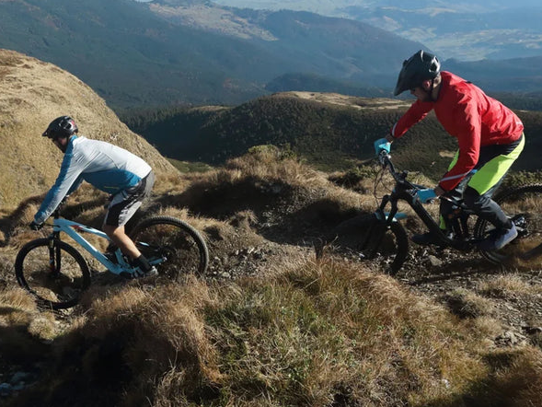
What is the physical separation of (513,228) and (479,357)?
10.3 ft

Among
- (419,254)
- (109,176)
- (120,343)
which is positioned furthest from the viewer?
(419,254)

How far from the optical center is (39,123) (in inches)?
1955

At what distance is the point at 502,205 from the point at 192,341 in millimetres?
7148

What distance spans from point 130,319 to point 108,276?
2.83 metres

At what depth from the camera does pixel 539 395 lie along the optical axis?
465 centimetres

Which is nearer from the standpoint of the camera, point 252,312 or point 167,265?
point 252,312

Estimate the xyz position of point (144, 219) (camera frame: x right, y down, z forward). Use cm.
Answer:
(-188, 24, 847)

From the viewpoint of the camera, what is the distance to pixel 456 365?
218 inches

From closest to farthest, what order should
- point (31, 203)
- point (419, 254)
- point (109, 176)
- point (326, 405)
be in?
point (326, 405) < point (109, 176) < point (419, 254) < point (31, 203)

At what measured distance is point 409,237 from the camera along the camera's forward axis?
8.90 m

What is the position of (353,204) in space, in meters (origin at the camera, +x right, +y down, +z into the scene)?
(1.56, 0.03, 11.24)

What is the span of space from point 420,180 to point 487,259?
3086mm

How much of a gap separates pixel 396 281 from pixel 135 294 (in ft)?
9.85

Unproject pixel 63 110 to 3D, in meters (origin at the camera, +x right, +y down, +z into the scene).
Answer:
(-20.41, -9.08, 55.65)

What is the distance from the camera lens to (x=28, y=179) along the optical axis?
42.8 metres

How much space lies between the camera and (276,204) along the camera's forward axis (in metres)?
11.9

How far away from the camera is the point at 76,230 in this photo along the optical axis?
868 cm

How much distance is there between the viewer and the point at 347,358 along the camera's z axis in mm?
5138

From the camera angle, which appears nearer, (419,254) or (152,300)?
(152,300)

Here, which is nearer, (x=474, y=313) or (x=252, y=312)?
(x=252, y=312)

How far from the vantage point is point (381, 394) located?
16.5 feet

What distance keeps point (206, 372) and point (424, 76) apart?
14.8ft
